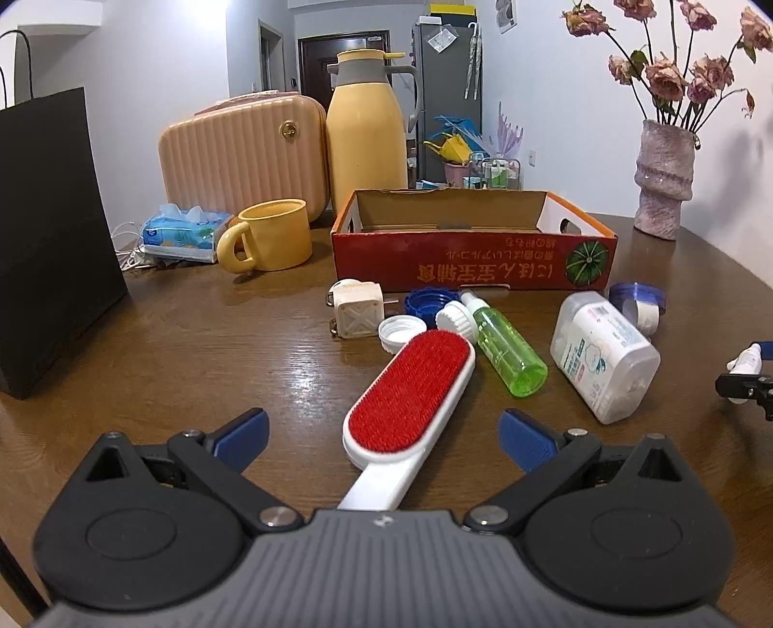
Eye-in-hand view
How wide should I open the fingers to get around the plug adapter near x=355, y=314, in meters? I'd estimate 0.044 meters.
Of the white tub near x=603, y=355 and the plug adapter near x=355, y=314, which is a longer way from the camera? That would be the plug adapter.
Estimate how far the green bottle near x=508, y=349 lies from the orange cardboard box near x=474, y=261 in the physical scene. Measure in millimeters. I get 142 millimeters.
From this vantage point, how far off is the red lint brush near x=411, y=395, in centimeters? 22.3 centimeters.
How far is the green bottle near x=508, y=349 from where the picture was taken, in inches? I'd say 10.2 inches.
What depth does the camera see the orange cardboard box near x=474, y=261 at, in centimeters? Roughly 37.2 centimeters.
